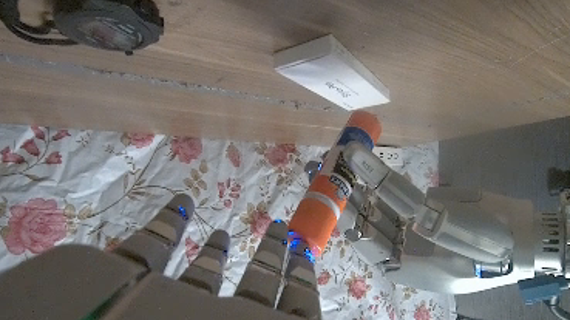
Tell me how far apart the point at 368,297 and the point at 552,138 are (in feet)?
4.358

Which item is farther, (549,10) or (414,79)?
(414,79)

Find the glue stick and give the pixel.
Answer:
(334, 181)

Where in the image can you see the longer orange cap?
(315,215)

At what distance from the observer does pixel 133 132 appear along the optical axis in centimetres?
60.7

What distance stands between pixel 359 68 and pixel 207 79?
0.533 ft

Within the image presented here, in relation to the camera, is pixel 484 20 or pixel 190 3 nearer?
pixel 190 3

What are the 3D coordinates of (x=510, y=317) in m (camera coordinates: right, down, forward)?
(1.282, 0.828, 1.840)

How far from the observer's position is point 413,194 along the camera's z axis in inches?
8.70

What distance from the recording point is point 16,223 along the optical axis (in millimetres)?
505

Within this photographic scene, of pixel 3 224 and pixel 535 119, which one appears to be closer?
pixel 3 224

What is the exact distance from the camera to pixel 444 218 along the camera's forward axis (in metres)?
0.223

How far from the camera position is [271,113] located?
1.789 ft

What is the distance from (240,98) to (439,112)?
34.7 centimetres

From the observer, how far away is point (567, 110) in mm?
645

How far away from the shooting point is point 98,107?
1.526 feet

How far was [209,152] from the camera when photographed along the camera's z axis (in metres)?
0.693

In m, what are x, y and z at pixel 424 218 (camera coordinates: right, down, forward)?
(0.091, 0.036, 0.222)

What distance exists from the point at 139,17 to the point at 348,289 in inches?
29.12
